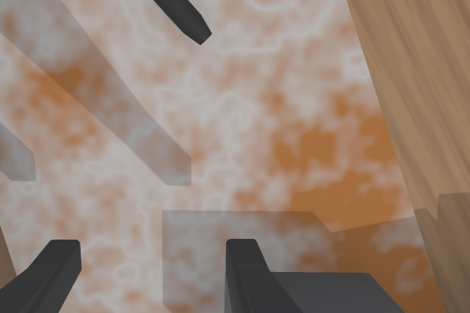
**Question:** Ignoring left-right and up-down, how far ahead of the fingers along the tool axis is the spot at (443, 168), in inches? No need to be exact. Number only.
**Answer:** 1

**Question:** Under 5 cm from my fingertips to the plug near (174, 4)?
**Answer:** No.

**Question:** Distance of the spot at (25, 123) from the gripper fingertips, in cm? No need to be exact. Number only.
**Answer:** 7

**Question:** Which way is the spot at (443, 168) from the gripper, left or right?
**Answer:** right

